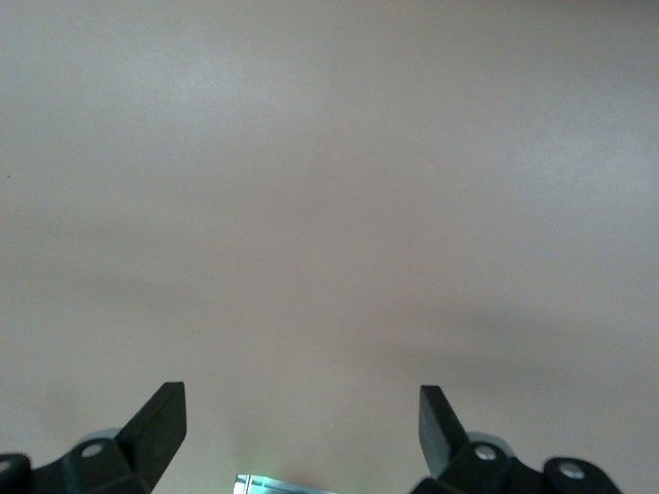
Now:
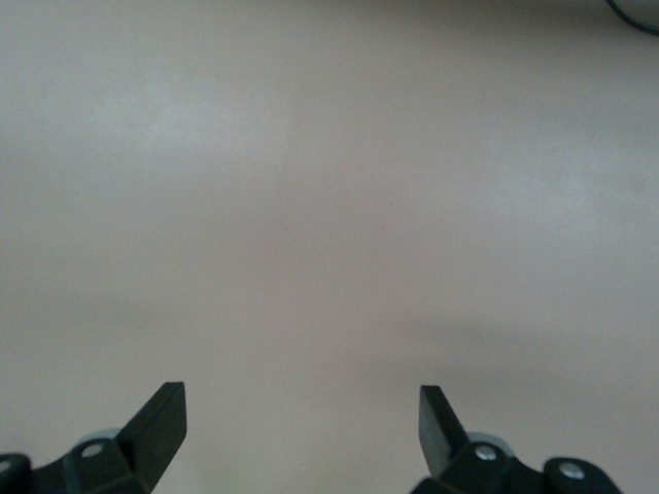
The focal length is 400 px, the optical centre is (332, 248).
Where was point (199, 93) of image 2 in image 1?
[235, 40]
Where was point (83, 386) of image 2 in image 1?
[118, 337]
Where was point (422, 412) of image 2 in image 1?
on the gripper
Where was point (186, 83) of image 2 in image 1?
[222, 30]
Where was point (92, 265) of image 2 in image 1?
[126, 217]
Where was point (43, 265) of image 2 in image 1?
[79, 216]
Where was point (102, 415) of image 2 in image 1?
[136, 366]
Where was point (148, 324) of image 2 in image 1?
[181, 278]
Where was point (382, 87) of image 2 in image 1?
[427, 36]
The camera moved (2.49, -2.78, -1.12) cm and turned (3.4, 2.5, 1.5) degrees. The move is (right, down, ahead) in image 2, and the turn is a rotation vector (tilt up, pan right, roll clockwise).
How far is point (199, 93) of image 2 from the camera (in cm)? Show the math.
Same point in image 1: (235, 40)
Lens distortion: small
Without the rotation = (235, 40) rotated by (-3.4, -2.5, -1.5) degrees = (214, 70)
Shift in y = 70 - 93 = -23 px
Pixels from centre = 70 - 248 = -178 px
Depth = (focal length * move down - pixels from centre * move ahead) / shift = (400 * (-2.78) - (-178) * (-1.12)) / (-23) = (-1112 - 199.36) / (-23) = -1311.36 / (-23) = 57.0 cm
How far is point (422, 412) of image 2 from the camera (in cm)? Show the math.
Same point in image 1: it moves with the camera, so can't triangulate
Depth ~ 14.6 cm
